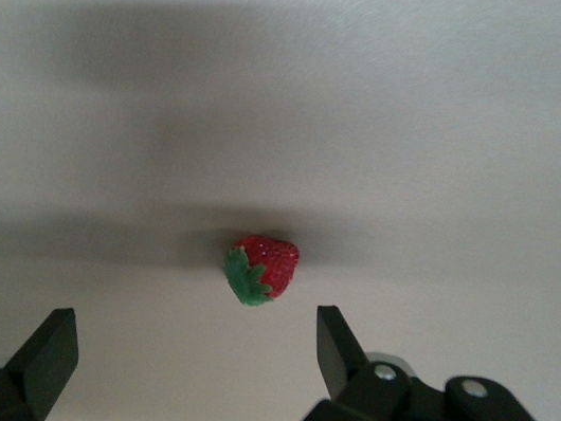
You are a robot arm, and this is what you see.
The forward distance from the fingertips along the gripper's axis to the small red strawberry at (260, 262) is 0.022 m.
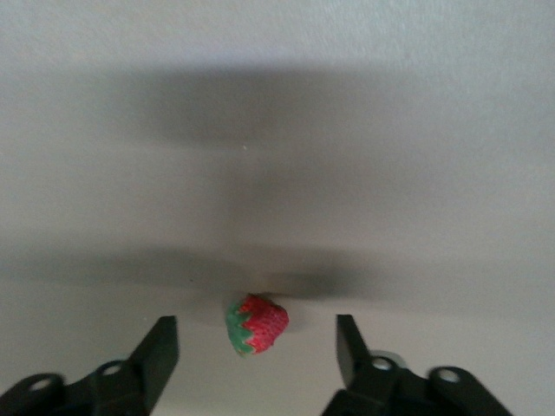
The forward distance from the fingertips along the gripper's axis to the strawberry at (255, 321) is 0.020 m.
